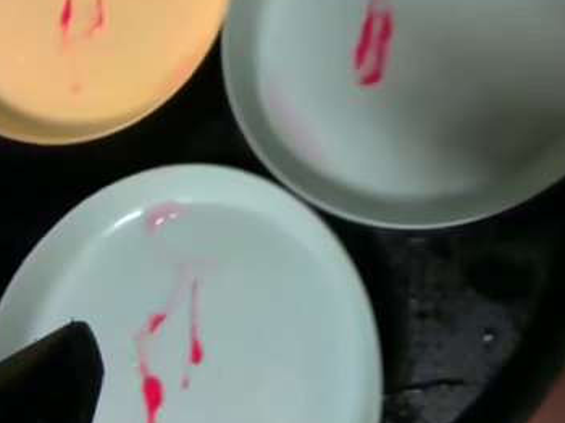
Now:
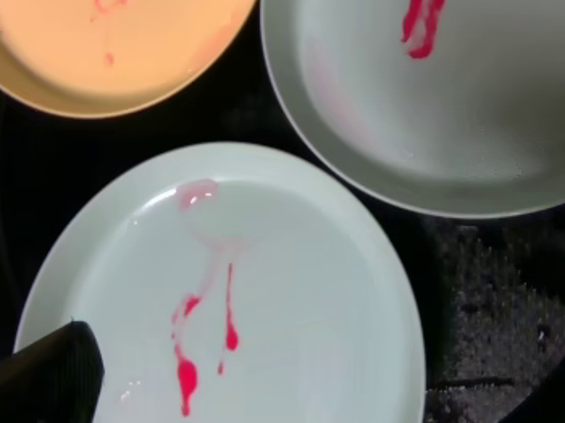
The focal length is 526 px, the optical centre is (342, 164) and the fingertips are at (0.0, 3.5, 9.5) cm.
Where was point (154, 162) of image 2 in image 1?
[120, 184]
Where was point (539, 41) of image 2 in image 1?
[478, 67]
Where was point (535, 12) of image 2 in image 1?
[473, 42]
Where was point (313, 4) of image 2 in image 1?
[273, 37]
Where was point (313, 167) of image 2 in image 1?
[275, 187]
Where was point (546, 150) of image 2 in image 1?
[487, 166]
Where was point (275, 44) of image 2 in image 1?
[236, 72]
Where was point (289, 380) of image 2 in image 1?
[253, 391]
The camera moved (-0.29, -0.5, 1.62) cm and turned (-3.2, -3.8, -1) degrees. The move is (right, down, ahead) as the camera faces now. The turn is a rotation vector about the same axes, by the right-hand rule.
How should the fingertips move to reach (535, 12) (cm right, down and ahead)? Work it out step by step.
In image 1: (473, 42)
Lens distortion: small
With the camera's turn undone = (473, 42) rotated by (3.2, 3.8, 1) degrees = (515, 11)
Disparity in x = 515 - 535 = -20 px
Pixels from centre = 515 - 342 = 173 px
Depth = (focal length × move right - pixels from centre × move ahead) / disparity = (526 × (-0.29) - 173 × 1.62) / (-20) = (-152.54 - 280.26) / (-20) = -432.8 / (-20) = 21.6 cm
Right of the camera = (x - centre x) × depth / focal length = (535 - 342) × 21.6 / 526 = 7.9 cm
Down from the camera = (y - centre y) × depth / focal length = (12 - 164) × 21.6 / 526 = -6.2 cm
Offset = (right, down, depth) - fingertips = (7.9, -6.2, 21.6) - (0.0, 3.5, 9.5) = (7.9, -9.7, 12.1) cm
Would closing now pinch that exact spot? no
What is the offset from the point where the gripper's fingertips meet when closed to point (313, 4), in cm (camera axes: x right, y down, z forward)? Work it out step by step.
In image 1: (273, 37)
Lens distortion: small
With the camera's turn undone = (273, 37) rotated by (3.2, 3.8, 1) degrees = (310, 5)
Disparity in x = 310 - 313 = -3 px, too small to triangulate
Estimated depth ≈ 23.5 cm
Right of the camera = (x - centre x) × depth / focal length = (313 - 342) × 23.5 / 526 = -1.3 cm
Down from the camera = (y - centre y) × depth / focal length = (4 - 164) × 23.5 / 526 = -7.1 cm
Offset = (right, down, depth) - fingertips = (-1.3, -7.1, 23.5) - (0.0, 3.5, 9.5) = (-1.3, -10.6, 14.0) cm
Would closing now pinch that exact spot? no
